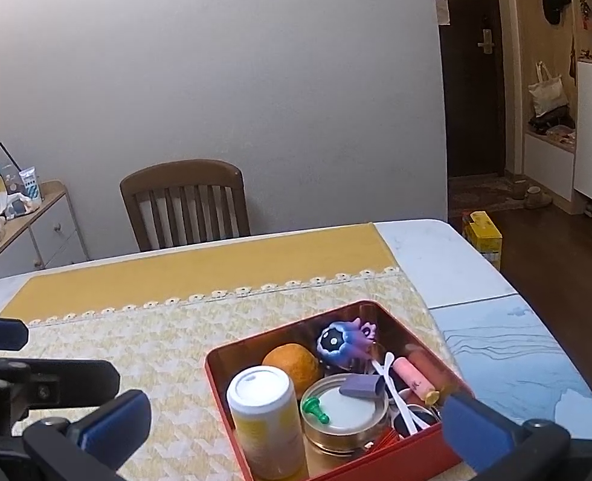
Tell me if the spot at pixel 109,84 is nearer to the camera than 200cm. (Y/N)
Y
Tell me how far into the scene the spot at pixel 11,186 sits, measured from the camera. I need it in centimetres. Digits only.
121.2
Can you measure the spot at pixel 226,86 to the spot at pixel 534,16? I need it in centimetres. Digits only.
245.2
